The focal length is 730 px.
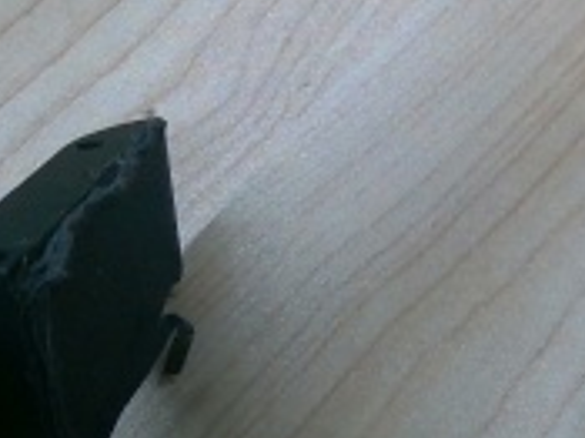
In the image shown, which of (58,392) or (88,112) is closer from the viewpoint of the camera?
(58,392)

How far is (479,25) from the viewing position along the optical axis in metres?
0.11

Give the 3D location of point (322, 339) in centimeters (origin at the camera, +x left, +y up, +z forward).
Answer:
(-0.4, -1.6, 9.9)

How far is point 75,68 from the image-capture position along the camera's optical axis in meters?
0.12

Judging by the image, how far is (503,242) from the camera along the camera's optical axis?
10.0 centimetres

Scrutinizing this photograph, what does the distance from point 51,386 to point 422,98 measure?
0.221ft

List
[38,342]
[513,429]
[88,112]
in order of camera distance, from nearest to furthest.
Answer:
[38,342] → [513,429] → [88,112]

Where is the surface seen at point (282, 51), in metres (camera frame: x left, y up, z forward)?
(0.001, 0.027, 0.117)

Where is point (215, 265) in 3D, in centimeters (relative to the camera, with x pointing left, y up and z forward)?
(1.0, -0.6, 10.5)

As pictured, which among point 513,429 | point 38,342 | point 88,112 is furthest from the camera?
point 88,112

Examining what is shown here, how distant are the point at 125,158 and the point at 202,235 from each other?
0.084ft

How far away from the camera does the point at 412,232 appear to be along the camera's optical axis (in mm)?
102

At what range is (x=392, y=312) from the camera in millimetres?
99

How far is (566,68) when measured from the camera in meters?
0.11

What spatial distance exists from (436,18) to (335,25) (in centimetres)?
1.6

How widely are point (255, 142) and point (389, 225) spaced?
2.4 centimetres

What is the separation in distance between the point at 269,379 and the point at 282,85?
0.04 m

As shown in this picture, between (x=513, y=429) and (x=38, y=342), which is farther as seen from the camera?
(x=513, y=429)

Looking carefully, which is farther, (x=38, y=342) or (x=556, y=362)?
(x=556, y=362)

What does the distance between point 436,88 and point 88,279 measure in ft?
0.20

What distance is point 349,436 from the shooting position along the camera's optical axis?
0.307ft

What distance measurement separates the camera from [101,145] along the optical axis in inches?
3.42

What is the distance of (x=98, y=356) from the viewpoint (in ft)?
0.25
